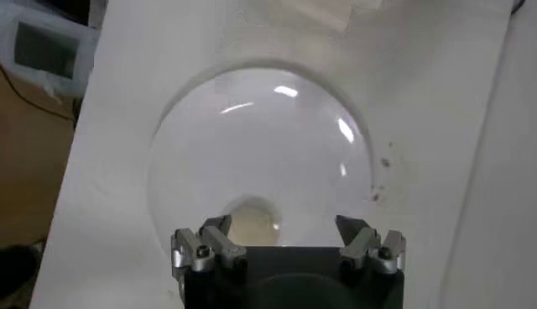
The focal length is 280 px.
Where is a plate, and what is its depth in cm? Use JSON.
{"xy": [252, 151], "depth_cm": 39.5}
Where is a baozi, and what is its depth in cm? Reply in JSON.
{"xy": [252, 220], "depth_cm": 39.8}
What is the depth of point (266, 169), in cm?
39.9
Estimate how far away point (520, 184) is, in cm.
37.5
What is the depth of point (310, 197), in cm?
40.8
